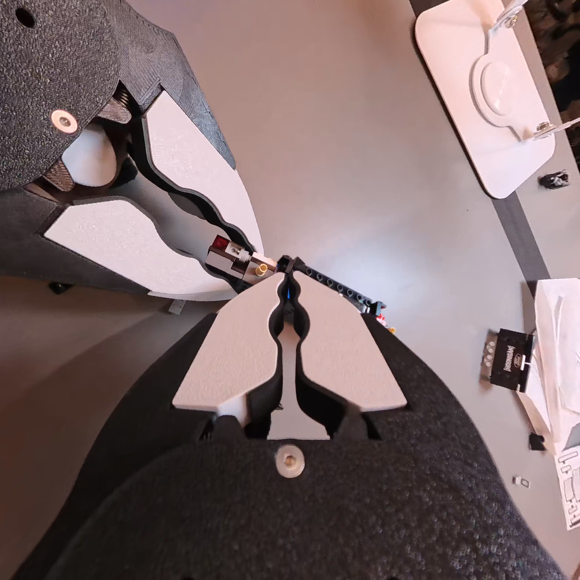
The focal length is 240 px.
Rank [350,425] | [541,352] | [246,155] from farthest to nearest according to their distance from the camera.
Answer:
[541,352] → [246,155] → [350,425]

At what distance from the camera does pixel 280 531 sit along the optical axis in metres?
0.041

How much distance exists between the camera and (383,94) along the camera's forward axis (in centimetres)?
25.1

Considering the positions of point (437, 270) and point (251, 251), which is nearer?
point (251, 251)

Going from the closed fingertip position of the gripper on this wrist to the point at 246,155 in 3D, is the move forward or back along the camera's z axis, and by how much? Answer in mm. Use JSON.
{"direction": "forward", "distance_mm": 61}

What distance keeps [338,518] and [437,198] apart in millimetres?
312

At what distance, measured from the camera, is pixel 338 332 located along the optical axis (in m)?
0.087

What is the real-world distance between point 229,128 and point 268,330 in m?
0.191

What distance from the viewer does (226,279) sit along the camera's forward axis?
13.7cm

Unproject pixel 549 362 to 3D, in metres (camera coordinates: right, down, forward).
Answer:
(0.319, 0.089, 0.299)

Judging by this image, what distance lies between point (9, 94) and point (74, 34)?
0.026 metres

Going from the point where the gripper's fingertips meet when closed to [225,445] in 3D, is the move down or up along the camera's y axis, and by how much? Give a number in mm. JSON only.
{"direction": "down", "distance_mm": 41}

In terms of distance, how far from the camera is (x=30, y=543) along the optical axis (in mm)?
155

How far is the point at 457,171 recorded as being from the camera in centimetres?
28.2

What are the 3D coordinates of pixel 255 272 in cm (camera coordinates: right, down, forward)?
(-2.1, -1.0, 14.7)

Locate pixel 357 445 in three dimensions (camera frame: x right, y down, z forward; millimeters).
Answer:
(14, 33, 52)

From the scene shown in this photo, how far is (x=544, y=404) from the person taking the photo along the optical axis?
0.981ft

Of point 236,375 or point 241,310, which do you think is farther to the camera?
point 241,310

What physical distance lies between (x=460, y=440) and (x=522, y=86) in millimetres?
470

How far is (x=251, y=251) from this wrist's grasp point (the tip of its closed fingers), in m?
0.028

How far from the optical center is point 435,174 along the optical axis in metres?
0.272

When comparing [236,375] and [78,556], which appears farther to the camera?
[236,375]

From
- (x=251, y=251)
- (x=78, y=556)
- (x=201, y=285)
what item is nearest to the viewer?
(x=78, y=556)

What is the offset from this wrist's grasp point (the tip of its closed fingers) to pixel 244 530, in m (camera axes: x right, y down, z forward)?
(-0.007, 0.048, -0.103)

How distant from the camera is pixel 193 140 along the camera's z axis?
4.15 inches

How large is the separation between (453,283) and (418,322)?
6.7 cm

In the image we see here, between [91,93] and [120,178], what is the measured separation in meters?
0.113
